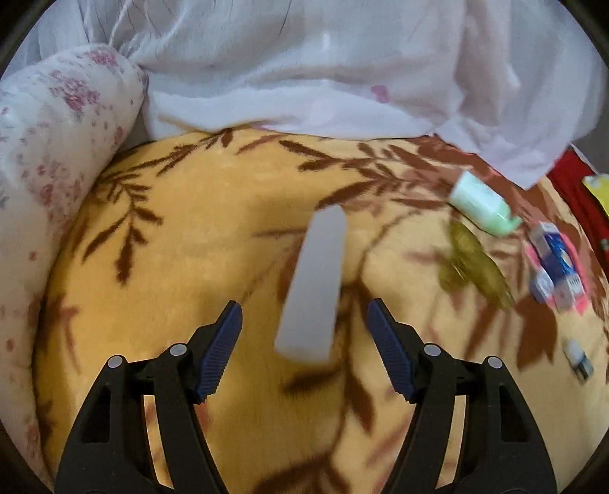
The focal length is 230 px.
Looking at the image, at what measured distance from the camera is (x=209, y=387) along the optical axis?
68 mm

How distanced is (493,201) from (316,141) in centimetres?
23.3

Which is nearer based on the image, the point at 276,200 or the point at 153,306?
the point at 153,306

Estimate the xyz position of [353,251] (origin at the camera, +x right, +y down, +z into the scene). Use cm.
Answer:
(3.8, 0.4, 18.9)

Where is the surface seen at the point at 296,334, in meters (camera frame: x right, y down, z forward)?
(-0.005, 0.047, 0.120)

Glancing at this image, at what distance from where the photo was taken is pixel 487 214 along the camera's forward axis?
0.645 feet

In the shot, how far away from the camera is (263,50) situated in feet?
0.79

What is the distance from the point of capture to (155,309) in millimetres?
146

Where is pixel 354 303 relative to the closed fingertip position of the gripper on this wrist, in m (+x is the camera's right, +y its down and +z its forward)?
(0.034, 0.005, 0.029)

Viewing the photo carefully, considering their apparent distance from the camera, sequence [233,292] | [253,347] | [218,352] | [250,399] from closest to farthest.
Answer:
1. [218,352]
2. [250,399]
3. [253,347]
4. [233,292]

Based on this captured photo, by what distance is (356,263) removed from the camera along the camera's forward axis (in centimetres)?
18.2

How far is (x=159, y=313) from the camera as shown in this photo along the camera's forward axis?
0.14 m

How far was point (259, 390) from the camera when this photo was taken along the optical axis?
12.0 centimetres

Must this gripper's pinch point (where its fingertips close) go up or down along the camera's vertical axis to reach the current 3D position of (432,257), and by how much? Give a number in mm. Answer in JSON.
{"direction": "up", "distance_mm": 25}

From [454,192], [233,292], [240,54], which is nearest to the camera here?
[233,292]

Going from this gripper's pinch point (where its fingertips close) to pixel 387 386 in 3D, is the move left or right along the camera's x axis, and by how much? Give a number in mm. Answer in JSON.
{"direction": "right", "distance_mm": 53}

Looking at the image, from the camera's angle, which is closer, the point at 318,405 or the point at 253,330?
the point at 318,405

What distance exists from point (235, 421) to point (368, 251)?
0.16 m

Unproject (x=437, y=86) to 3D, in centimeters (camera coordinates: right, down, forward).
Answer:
(19.9, -24.3, 25.1)

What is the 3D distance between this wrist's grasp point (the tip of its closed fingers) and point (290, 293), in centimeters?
1.3

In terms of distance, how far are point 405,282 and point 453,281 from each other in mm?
48

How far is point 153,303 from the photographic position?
0.490 ft

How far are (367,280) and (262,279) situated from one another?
79mm

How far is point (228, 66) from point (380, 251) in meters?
0.33

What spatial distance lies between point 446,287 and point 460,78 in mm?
343

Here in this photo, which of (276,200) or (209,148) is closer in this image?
(276,200)

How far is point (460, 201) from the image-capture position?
216 millimetres
